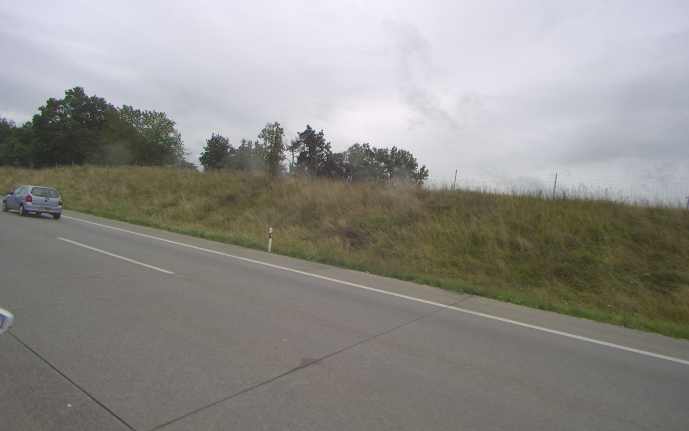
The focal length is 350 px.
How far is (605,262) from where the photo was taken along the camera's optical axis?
13.7 meters

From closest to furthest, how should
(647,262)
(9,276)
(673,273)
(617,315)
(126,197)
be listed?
(9,276)
(617,315)
(673,273)
(647,262)
(126,197)

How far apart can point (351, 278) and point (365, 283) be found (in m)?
0.75

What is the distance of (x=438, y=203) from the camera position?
1916 cm

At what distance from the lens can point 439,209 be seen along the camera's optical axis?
63.4 ft

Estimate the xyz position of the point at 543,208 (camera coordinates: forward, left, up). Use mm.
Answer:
(17200, -9600, 778)

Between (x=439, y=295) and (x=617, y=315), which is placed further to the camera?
(x=617, y=315)

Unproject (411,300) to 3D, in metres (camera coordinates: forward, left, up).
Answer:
(8.59, -1.58, -1.76)

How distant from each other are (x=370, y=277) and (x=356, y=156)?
61.6 meters

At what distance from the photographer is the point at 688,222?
563 inches

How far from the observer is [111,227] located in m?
17.0

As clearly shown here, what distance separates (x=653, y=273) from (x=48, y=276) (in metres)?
17.6

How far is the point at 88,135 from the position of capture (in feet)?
218

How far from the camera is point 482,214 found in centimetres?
1818

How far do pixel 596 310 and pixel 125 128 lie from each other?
6911 centimetres

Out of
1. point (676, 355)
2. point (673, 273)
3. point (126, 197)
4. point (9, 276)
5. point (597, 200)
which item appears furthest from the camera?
point (126, 197)

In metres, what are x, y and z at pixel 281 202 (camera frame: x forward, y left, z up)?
(24.25, 4.42, 1.49)

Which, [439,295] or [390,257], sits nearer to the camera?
[439,295]

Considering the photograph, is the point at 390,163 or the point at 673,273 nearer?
the point at 673,273

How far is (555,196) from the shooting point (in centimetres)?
1780

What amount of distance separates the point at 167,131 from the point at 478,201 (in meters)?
60.7

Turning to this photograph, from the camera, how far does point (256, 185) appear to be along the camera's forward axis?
1094 inches

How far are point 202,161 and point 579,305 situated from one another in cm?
6154
